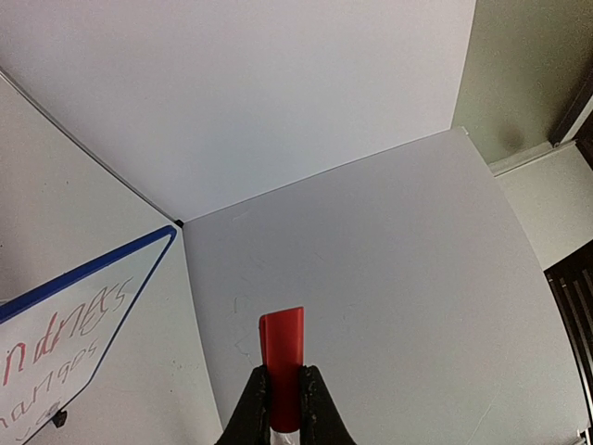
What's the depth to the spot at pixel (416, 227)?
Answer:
32.7 inches
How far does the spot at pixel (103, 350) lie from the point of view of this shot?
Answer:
11.2 inches
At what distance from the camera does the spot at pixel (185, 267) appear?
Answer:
34.3 inches
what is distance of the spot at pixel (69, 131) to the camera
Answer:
20.9 inches
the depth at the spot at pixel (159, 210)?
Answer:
34.3 inches
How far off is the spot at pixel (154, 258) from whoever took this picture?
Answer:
9.2 inches
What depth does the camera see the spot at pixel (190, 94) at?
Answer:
22.7 inches
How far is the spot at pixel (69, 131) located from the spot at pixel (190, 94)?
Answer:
10.8 inches
